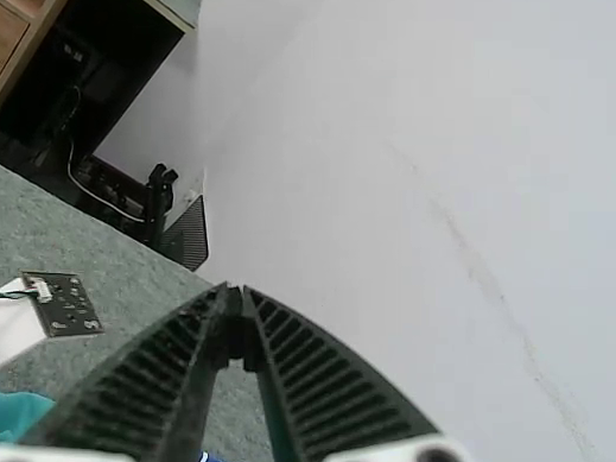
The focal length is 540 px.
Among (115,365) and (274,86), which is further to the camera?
(274,86)

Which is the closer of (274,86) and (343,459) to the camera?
(343,459)

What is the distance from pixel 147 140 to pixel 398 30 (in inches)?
41.82

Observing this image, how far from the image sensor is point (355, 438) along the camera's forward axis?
8.5 cm

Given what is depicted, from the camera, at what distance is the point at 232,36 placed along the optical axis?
1.737 metres

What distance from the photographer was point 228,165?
1616 millimetres

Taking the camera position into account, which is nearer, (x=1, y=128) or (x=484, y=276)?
(x=484, y=276)

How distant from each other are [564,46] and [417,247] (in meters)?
0.356

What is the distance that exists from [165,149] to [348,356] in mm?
1892

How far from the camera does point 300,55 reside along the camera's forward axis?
151.7cm

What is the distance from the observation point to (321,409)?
0.301ft

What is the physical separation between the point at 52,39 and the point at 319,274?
1182mm

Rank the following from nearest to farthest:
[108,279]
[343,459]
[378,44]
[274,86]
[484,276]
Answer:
[343,459], [108,279], [484,276], [378,44], [274,86]

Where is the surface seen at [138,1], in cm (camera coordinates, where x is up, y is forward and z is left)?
(70.2, 160.4, 52.0)

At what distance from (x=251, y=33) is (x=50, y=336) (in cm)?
161.1

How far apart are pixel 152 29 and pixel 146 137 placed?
38.1 centimetres

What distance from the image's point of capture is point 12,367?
41.1cm

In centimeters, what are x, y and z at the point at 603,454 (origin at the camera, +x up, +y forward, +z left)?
(-21.5, 54.9, -28.5)

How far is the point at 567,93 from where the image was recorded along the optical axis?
2.449 ft

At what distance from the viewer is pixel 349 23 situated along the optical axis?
1353mm

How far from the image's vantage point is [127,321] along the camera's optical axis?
53.4 cm

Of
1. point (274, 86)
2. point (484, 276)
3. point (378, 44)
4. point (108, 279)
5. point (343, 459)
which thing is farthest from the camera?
point (274, 86)

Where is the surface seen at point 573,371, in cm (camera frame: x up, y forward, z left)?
(-14.9, 60.2, -28.3)
